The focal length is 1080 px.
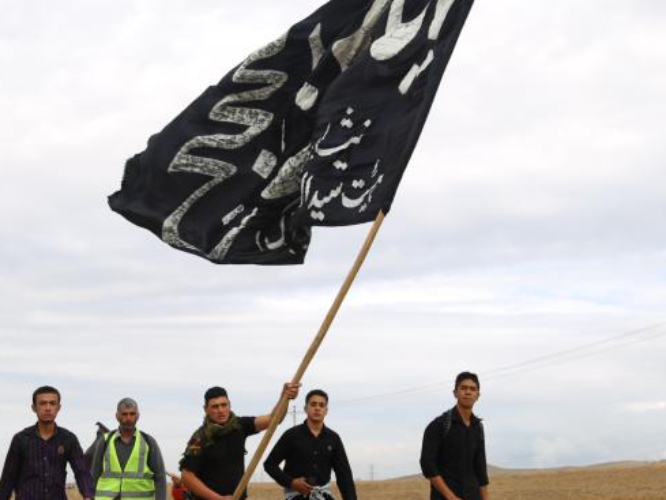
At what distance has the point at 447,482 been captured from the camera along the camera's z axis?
947 cm

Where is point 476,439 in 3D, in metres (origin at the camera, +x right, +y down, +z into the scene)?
(1.27, 1.70, 9.80)

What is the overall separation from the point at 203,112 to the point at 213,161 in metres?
0.54

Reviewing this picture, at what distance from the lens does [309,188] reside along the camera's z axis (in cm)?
965

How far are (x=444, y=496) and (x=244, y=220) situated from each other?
312 centimetres

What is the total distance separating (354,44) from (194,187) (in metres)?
2.05

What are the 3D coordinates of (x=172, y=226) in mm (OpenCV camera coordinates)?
(-1555, -225, 10366)

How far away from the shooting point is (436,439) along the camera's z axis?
9.60m

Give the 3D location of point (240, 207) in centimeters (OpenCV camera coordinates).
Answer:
(-89, -40, 1029)

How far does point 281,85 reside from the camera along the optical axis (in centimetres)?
1055

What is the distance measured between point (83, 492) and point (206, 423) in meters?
1.35

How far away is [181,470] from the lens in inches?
397

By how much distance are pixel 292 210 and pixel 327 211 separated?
0.71 m

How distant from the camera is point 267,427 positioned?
9.41m

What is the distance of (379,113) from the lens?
9.73 m

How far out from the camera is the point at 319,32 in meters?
10.6

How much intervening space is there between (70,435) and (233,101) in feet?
11.8

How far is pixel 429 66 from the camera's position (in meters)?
9.59
